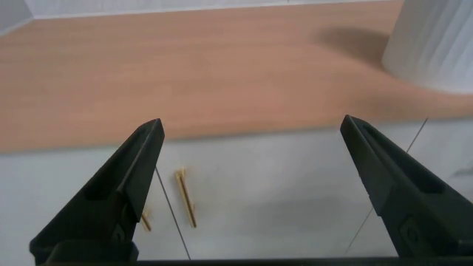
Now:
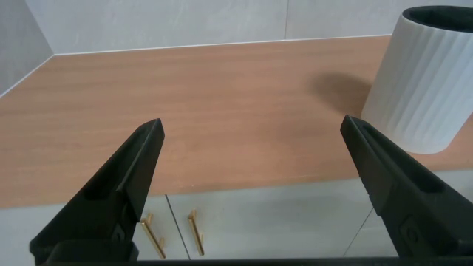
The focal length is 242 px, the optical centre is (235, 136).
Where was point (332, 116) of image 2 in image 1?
[346, 63]
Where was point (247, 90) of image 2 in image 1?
[248, 42]
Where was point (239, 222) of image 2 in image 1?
[238, 185]
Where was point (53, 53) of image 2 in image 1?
[33, 16]
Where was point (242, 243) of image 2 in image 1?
[242, 216]
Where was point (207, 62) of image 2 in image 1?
[202, 21]
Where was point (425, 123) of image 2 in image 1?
[472, 48]
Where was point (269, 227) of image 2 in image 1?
[274, 193]
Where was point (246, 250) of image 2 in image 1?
[247, 226]
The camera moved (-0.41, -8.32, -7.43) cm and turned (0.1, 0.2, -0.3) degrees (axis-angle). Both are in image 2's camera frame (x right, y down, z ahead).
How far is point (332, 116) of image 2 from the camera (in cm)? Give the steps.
Match in image 1: (346, 63)
Lens distortion: small
Corrected for the turn = (346, 63) rotated by (-0.1, -0.2, 0.3) degrees = (345, 64)
Shift in y = 64 − 116 = -52 px
Pixels from centre = 64 − 136 = -72 px
Depth = (focal length × move down − pixels from centre × move ahead) ÷ shift = (242 × (-8.32) − (-72) × (-7.43)) ÷ (-52) = (-2013.44 − 534.96) ÷ (-52) = -2548.4 ÷ (-52) = 49.0 cm
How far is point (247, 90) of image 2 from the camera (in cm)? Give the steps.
Match in image 1: (248, 42)
Lens distortion: small
Corrected for the turn = (248, 42) rotated by (-0.1, -0.2, 0.3) degrees = (248, 43)
Shift in y = 43 − 90 = -47 px
Pixels from centre = 43 − 136 = -93 px
Depth = (focal length × move down − pixels from centre × move ahead) ÷ shift = (242 × (-8.32) − (-93) × (-7.43)) ÷ (-47) = (-2013.44 − 690.99) ÷ (-47) = -2704.43 ÷ (-47) = 57.5 cm
